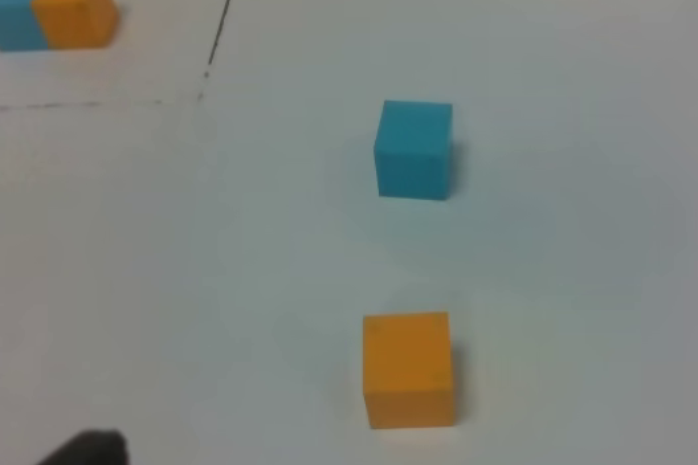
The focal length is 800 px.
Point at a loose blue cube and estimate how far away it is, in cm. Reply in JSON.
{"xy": [413, 149], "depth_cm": 44.5}
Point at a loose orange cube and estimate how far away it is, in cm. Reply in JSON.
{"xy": [409, 367], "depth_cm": 36.3}
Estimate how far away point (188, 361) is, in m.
0.408
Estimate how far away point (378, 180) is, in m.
0.467
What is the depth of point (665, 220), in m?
0.458
